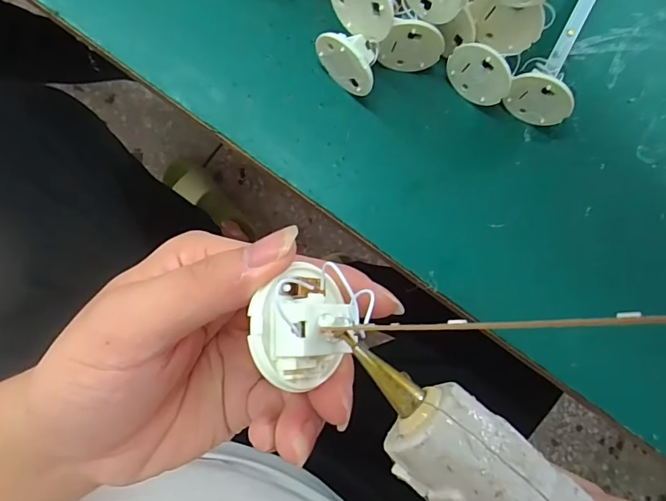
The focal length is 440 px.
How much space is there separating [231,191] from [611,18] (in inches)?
31.44

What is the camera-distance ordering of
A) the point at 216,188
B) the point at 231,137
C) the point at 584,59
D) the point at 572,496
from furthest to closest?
the point at 216,188
the point at 584,59
the point at 231,137
the point at 572,496

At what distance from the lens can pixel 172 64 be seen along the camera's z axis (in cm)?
25.4

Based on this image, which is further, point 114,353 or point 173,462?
point 173,462

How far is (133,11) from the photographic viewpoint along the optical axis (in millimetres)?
254

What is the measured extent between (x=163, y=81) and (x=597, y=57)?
27.3 centimetres

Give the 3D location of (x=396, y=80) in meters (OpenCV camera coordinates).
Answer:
(0.038, -0.103, 0.266)

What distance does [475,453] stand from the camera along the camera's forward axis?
111 millimetres

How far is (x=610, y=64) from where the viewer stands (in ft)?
0.94

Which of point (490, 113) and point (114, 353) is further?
point (490, 113)

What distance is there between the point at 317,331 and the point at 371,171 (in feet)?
0.52

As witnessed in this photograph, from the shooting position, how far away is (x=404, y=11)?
24.3 cm

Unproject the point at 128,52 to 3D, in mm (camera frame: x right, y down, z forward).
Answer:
(-116, -113, 251)

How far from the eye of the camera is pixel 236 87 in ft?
0.84

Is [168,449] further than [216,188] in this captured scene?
No

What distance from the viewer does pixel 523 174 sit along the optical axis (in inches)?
10.83

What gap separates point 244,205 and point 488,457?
917 millimetres

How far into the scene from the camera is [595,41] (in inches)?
11.23

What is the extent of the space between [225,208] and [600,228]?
825 mm

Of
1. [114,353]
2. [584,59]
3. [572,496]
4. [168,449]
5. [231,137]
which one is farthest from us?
[584,59]

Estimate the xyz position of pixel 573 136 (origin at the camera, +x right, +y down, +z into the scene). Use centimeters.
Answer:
(15.4, -7.3, 28.0)

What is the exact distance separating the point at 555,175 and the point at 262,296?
0.739 ft

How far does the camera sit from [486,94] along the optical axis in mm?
258
